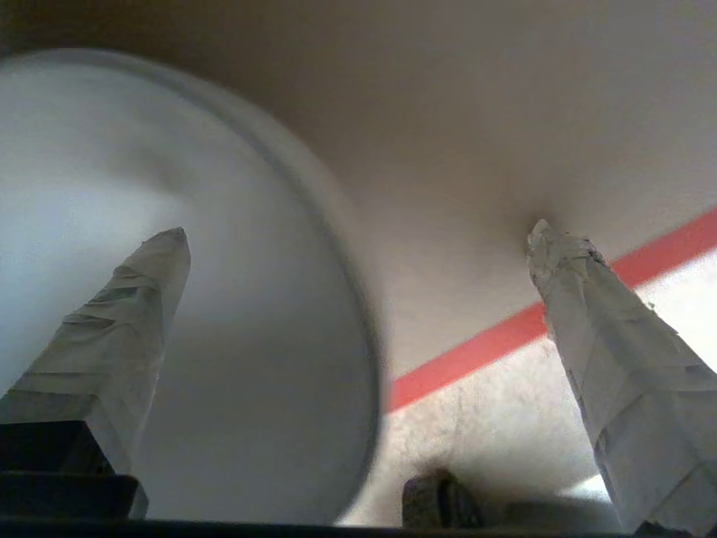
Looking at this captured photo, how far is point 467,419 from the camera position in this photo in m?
0.71

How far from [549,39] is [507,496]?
0.65m

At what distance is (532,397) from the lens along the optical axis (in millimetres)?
679

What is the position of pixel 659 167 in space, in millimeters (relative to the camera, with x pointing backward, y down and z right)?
(-319, -65, 192)

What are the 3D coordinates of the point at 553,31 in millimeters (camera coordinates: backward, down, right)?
(-301, -145, 119)

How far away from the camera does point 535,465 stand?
2.310 ft

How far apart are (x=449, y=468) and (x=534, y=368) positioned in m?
0.21

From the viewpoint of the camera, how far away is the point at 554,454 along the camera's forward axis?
693mm

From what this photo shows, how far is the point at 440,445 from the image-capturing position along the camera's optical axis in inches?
28.94

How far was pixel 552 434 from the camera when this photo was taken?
2.248 ft

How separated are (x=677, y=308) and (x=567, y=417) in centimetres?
19.7

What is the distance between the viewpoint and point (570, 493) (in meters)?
0.70

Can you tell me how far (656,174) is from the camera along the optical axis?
1.052ft

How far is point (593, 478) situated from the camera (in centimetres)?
68.5

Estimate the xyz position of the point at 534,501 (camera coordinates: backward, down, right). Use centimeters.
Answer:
(-71.8, 34.1, 25.6)
